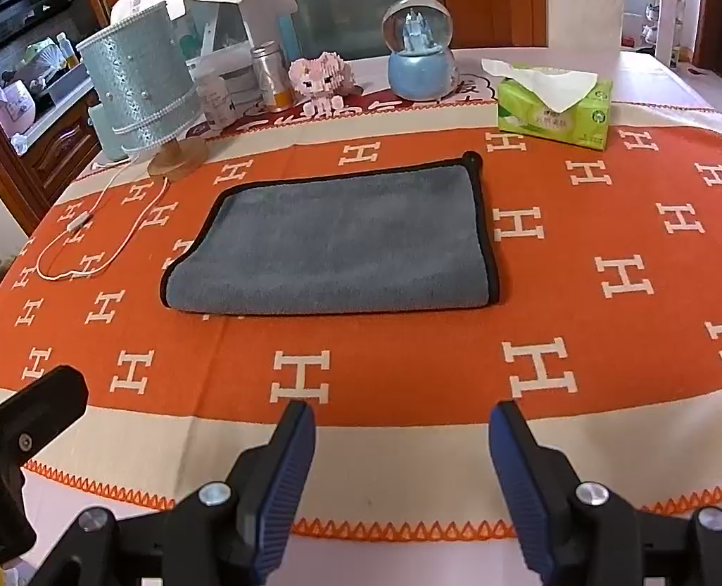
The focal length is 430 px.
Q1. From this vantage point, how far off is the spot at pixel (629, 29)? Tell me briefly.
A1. Depth: 227.3 cm.

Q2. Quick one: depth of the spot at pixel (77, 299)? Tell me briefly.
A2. The camera is 44.9 cm from the spot at pixel (77, 299).

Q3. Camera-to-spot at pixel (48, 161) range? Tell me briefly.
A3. Approximately 128.4 cm.

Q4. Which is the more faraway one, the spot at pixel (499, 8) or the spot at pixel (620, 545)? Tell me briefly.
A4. That would be the spot at pixel (499, 8).

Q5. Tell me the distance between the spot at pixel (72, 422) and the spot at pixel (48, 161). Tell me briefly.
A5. ~170.8 cm

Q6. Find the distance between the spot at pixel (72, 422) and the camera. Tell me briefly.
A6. Roughly 11.6 cm.

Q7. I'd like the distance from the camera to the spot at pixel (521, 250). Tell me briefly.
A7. Roughly 35.3 cm from the viewpoint.

